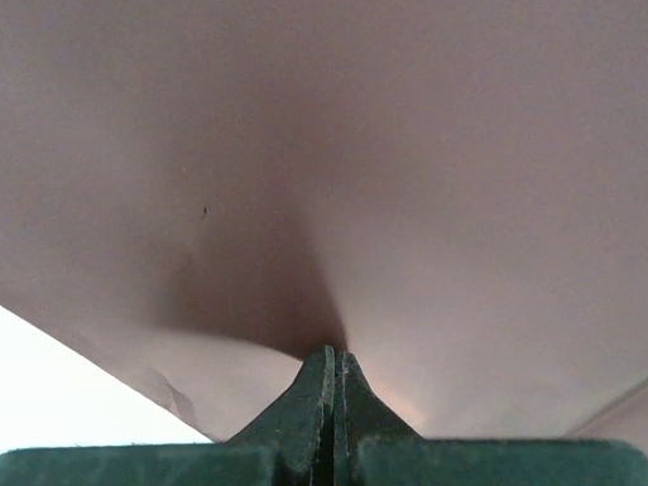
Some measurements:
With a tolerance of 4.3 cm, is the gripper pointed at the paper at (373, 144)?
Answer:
Nope
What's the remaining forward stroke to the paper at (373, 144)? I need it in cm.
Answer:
2.5
